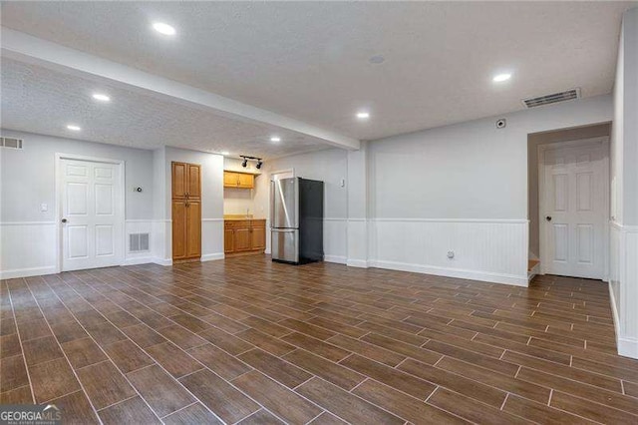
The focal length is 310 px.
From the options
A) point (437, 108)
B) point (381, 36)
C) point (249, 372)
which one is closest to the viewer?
point (249, 372)

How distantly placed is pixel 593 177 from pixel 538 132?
55.4 inches

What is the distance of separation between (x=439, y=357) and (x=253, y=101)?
3.43m

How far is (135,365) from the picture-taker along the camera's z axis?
2107 millimetres

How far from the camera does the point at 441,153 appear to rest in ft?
16.7

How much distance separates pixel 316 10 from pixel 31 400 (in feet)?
9.79

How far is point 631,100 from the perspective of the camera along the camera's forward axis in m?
2.21

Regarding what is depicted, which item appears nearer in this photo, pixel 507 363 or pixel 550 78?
pixel 507 363

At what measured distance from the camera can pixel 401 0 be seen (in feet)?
6.81

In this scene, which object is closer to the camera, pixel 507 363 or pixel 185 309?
pixel 507 363

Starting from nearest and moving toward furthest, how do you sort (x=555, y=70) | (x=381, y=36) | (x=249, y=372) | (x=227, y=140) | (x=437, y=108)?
(x=249, y=372), (x=381, y=36), (x=555, y=70), (x=437, y=108), (x=227, y=140)

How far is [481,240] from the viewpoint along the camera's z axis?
4684 millimetres

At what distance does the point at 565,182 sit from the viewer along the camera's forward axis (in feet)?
16.3

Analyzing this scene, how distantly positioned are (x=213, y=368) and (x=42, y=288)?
12.7ft

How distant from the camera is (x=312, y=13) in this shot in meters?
2.20

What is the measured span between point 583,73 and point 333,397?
391cm

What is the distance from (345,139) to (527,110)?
9.19 ft

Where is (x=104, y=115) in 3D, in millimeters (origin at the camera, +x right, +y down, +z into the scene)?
(-3014, -1364, 4297)

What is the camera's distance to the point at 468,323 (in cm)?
287

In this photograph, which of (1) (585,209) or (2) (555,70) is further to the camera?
(1) (585,209)

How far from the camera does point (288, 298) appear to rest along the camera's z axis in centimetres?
374

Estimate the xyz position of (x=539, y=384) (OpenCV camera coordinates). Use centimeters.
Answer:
(134, 104, 185)

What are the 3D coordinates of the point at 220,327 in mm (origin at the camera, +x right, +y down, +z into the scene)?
(-897, 1052, 2799)
